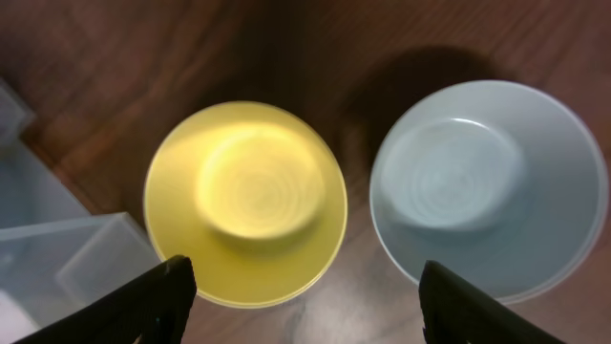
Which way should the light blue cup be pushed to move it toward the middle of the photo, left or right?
left
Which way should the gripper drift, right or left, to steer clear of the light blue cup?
left
